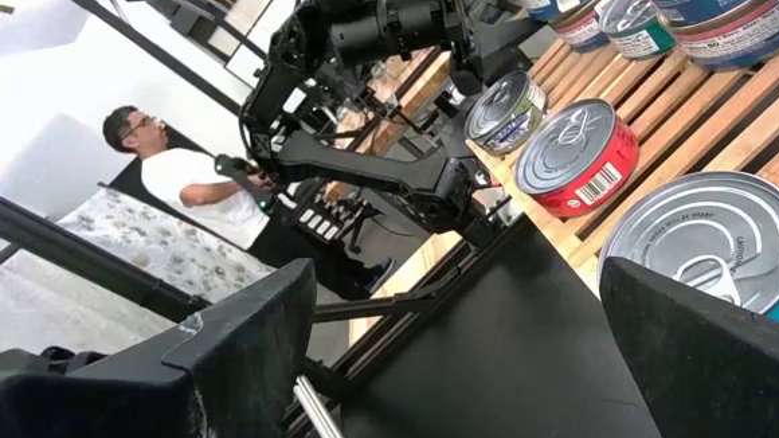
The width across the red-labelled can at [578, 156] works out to 0.08 m.
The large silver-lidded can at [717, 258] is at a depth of 0.18 m.
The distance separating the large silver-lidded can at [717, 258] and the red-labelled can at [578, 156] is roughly 0.13 m.
